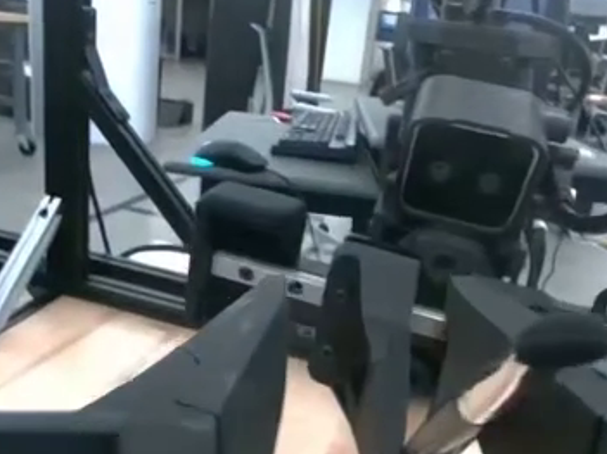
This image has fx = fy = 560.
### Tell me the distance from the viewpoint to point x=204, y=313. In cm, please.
Approximately 22.5 cm

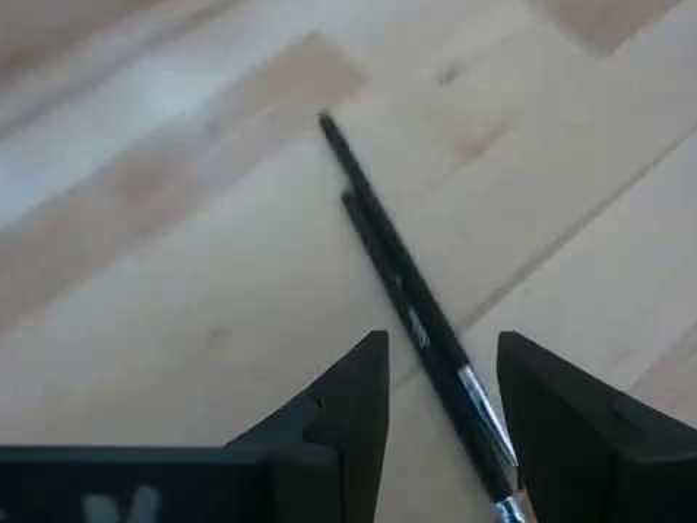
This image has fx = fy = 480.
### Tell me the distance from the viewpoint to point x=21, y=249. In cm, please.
Approximately 17.3 cm

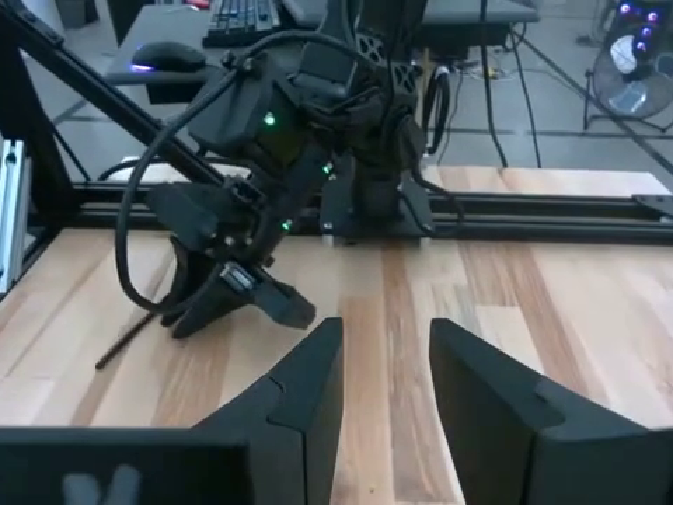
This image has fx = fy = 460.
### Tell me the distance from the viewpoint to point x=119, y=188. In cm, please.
Approximately 54.5 cm

